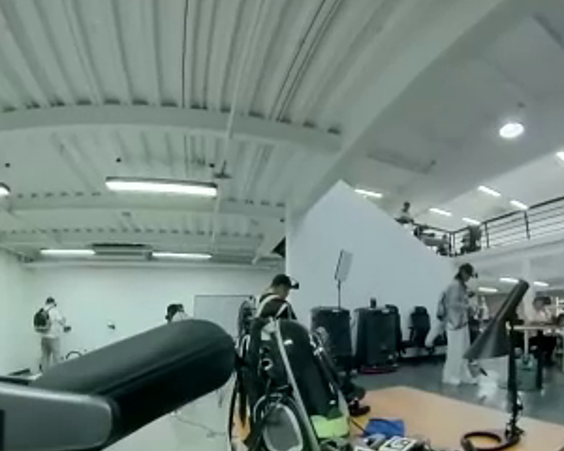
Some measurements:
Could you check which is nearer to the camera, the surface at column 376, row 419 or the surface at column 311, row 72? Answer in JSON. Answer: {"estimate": "surface at column 376, row 419"}
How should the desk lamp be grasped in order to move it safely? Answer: By its stem or base
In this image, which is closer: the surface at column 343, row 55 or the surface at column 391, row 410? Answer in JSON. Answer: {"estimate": "surface at column 391, row 410"}
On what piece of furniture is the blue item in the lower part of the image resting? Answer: Table
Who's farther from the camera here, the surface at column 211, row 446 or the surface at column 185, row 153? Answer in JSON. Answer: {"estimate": "surface at column 185, row 153"}
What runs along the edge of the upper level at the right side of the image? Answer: It is a dark railing.
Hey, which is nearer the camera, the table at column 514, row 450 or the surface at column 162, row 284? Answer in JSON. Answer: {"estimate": "table at column 514, row 450"}
